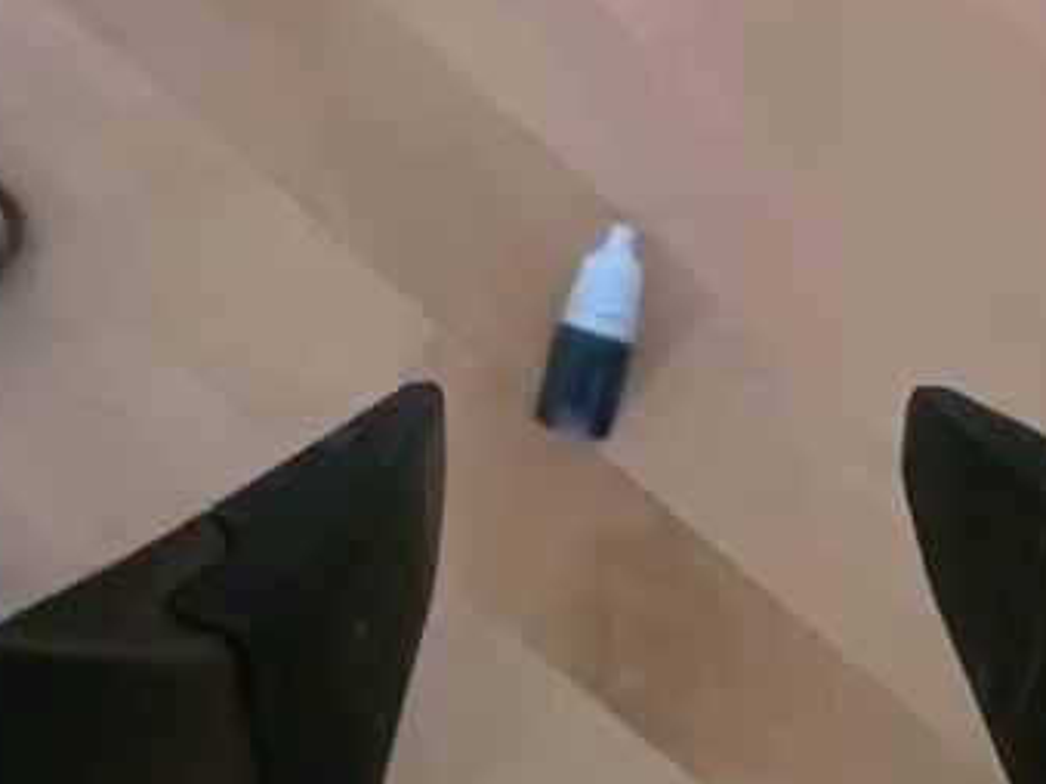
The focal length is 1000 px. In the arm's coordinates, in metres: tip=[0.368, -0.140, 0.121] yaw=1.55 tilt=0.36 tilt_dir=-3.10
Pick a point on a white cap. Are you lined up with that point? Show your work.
White cap: at (606, 294)
Spot straight below the gripper: (652, 362)
Offset right in the image ≈ -0.011 m
Offset up in the image ≈ 0.016 m
Image right, in the arm's axes = (cos(yaw), sin(yaw)) = (cos(1.55), sin(1.55)) = (0.021, 1.000)
Image up, in the arm's axes = (-sin(yaw), cos(yaw)) = (-1.000, 0.021)
Move = offset right * image right + offset up * image up = -0.011 * (0.021, 1.000) + 0.016 * (-1.000, 0.021) = (-0.016, -0.011) m
Target = tip + move = (0.368, -0.140) + (-0.016, -0.011) = (0.352, -0.151) m
Length of the move = sqrt((-0.016)^2 + (-0.011)^2) = 0.019 m
Lined up (within 0.02 m)? 0.019 < 0.02, so yes
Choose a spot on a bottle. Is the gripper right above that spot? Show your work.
Bottle: at (584, 375)
Spot straight below the gripper: (652, 362)
Offset right in the image ≈ -0.016 m
Offset up in the image ≈ -0.001 m
Image right, in the arm's axes = (cos(yaw), sin(yaw)) = (cos(1.55), sin(1.55)) = (0.021, 1.000)
Image up, in the arm's axes = (-sin(yaw), cos(yaw)) = (-1.000, 0.021)
Move = offset right * image right + offset up * image up = -0.016 * (0.021, 1.000) + (-0.001) * (-1.000, 0.021) = (0.001, -0.016) m
Target = tip + move = (0.368, -0.140) + (0.001, -0.016) = (0.369, -0.156) m
Length of the move = sqrt(0.001^2 + (-0.016)^2) = 0.016 m
Lined up (within 0.02 m)? 0.016 < 0.02, so yes
